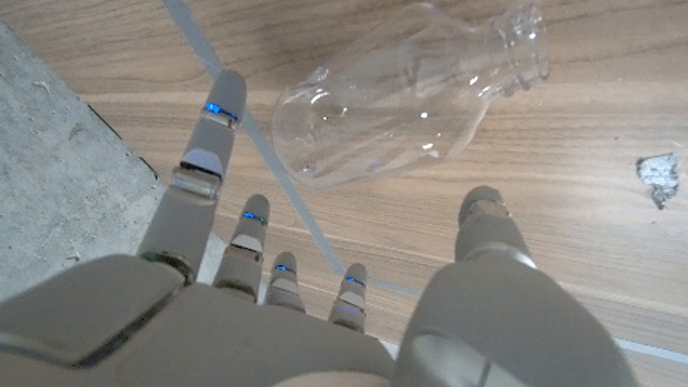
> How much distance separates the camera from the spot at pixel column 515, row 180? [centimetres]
20.8 centimetres
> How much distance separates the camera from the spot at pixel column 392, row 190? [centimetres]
26.7 centimetres
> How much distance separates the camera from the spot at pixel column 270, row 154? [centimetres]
30.2 centimetres
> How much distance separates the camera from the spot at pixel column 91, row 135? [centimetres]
38.0 centimetres
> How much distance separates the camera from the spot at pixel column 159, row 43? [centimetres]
25.4 centimetres
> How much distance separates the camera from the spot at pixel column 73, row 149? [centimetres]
36.6 centimetres
